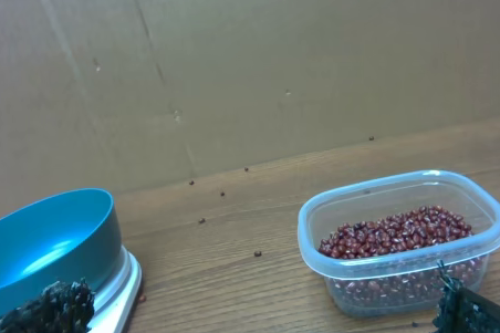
In a straight line, how far is the blue bowl at 25,255 from the fingertips? Answer in cm.
=> About 42.7 centimeters.
